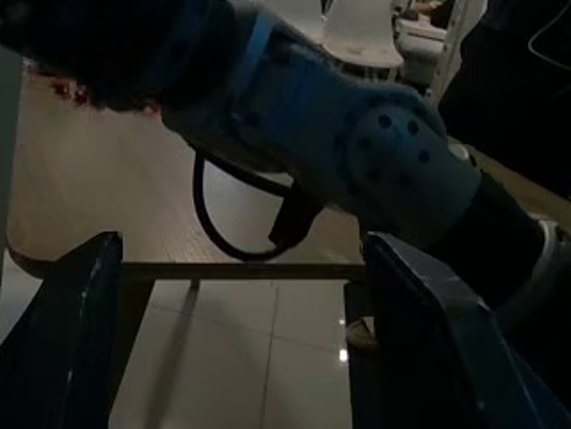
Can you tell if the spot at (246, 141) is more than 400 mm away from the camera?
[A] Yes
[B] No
B

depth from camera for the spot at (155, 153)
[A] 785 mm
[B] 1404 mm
A

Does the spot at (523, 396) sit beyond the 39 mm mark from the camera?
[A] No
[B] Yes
B

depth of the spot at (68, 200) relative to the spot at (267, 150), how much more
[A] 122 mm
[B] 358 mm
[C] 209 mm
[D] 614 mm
B

